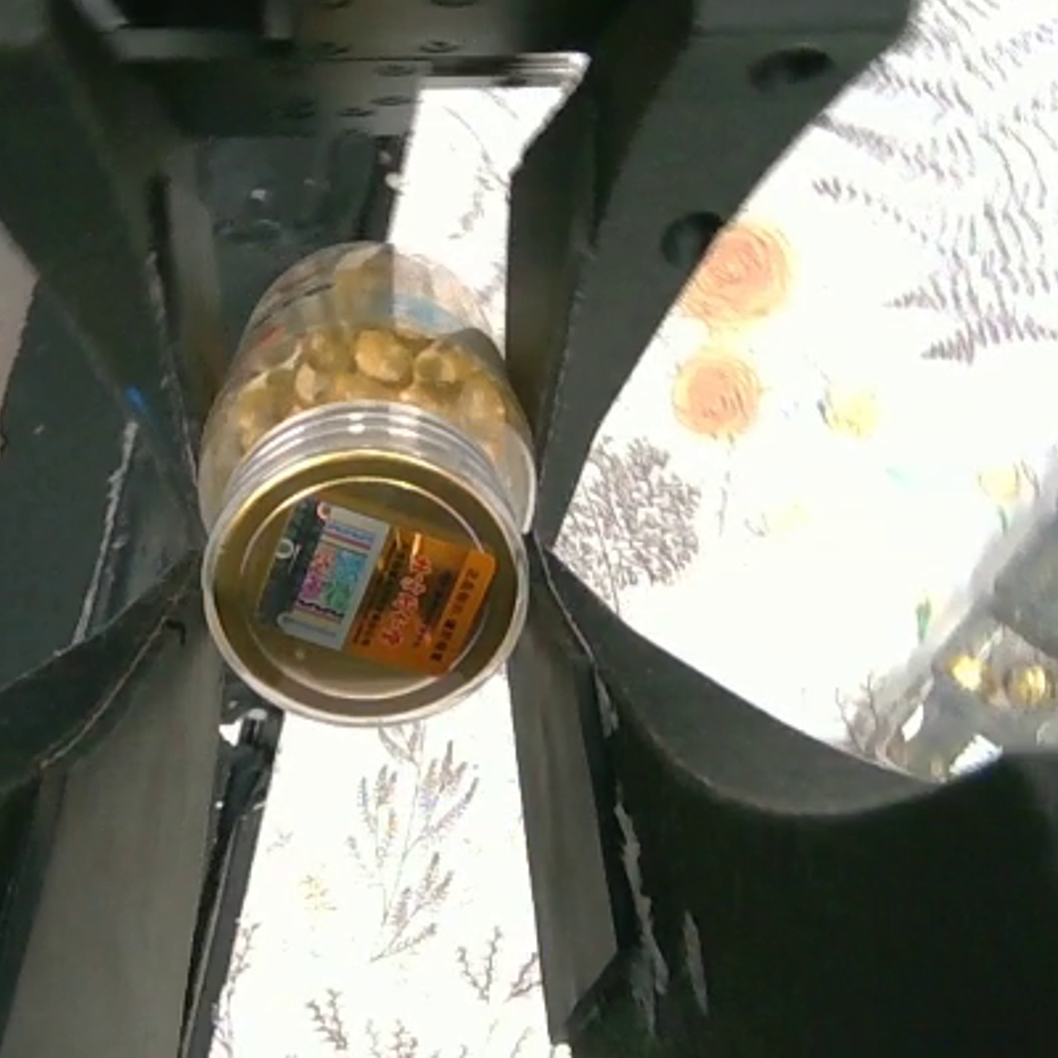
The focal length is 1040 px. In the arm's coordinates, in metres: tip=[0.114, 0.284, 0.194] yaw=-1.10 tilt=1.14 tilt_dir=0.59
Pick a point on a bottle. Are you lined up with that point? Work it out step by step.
Bottle: at (368, 464)
Spot straight below the gripper: (369, 568)
Offset right in the image ≈ 0.007 m
Offset up in the image ≈ 0.009 m
Image right, in the arm's axes = (cos(yaw), sin(yaw)) = (cos(-1.10), sin(-1.10)) = (0.454, -0.891)
Image up, in the arm's axes = (-sin(yaw), cos(yaw)) = (0.891, 0.454)
Move = offset right · image right + offset up · image up = 0.007 · (0.454, -0.891) + 0.009 · (0.891, 0.454) = (0.011, -0.002) m
Goal = tip + move = (0.114, 0.284) + (0.011, -0.002) = (0.125, 0.282) m
Length of the move = √(0.011² + (-0.002)²) = 0.011 m
Lined up (within 0.02 m)? 0.011 < 0.02, so yes
